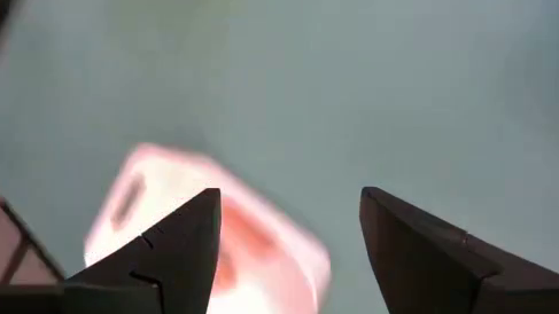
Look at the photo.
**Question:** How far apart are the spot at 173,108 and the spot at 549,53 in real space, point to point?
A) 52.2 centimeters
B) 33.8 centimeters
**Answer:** B

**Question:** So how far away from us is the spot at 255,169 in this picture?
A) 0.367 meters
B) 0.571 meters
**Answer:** A

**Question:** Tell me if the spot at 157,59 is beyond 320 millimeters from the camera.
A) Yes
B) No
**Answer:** A

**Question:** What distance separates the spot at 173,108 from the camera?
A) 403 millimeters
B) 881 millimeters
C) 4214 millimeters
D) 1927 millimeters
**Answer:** A

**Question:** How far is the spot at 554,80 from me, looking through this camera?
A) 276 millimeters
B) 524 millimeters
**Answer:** A

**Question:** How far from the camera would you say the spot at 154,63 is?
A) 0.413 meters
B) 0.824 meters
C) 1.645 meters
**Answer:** A

